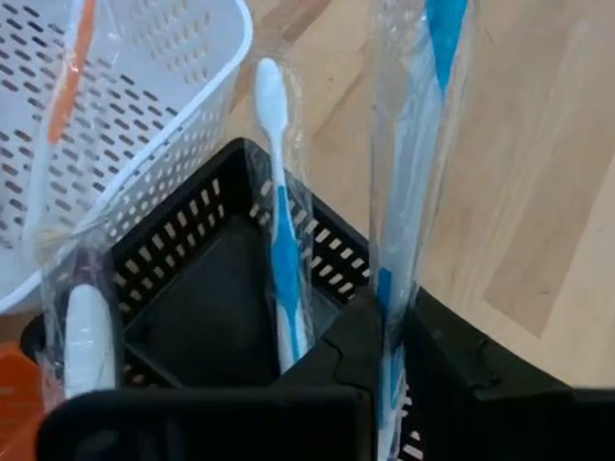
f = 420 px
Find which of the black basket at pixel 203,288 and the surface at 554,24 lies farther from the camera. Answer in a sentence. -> Of the black basket at pixel 203,288 and the surface at 554,24, the more remote from the camera is the surface at 554,24.
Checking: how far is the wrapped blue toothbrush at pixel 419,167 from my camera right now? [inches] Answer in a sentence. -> The depth of the wrapped blue toothbrush at pixel 419,167 is 3.4 inches.
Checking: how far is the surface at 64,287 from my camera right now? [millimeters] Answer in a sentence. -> The depth of the surface at 64,287 is 129 millimeters.
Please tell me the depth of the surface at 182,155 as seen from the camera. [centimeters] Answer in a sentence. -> The distance between the lens and the surface at 182,155 is 16.4 centimeters.
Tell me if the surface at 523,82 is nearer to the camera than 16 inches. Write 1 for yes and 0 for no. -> 1
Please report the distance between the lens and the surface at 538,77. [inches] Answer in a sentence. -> The surface at 538,77 lies at roughly 11.8 inches from the camera.
